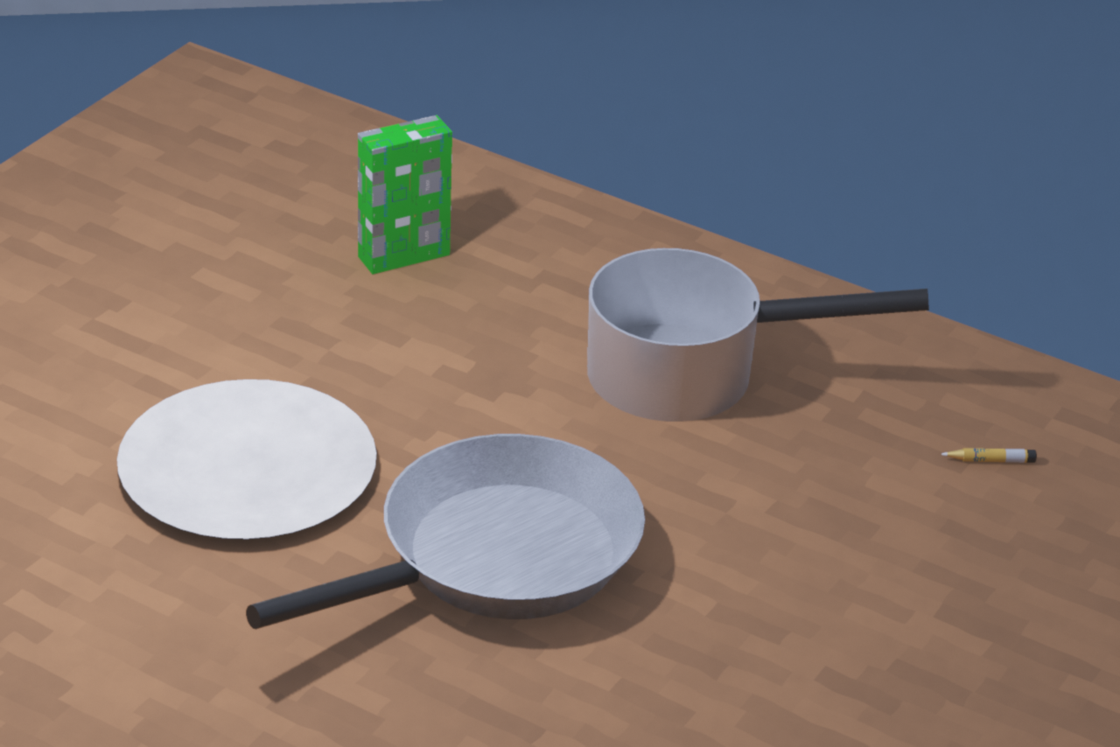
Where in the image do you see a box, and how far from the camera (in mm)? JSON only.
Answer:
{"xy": [404, 194], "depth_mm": 2864}

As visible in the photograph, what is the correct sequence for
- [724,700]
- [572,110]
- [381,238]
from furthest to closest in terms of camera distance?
[572,110] > [381,238] > [724,700]

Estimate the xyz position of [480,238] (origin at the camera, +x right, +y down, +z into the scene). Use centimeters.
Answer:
(-8.6, -14.6, 296.9)

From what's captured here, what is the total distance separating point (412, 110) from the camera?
465.6 cm

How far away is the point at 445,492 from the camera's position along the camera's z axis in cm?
259.7

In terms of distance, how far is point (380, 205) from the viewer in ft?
9.372

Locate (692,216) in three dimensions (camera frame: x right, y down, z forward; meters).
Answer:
(0.214, -0.253, 4.425)

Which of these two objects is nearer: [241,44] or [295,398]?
[295,398]

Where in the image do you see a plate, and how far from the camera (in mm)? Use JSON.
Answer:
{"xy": [247, 458], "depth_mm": 2636}

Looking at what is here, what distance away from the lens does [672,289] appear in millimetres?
2822

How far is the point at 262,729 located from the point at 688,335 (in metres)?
0.711

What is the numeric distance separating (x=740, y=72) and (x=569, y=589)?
7.993 feet

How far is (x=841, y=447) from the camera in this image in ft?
8.844

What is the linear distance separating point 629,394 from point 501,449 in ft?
0.543

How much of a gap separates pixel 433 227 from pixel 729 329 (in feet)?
1.115

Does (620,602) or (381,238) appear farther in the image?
(381,238)

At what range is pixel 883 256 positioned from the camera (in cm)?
435.3

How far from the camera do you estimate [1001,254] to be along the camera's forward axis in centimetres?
437.3

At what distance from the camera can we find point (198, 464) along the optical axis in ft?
8.617
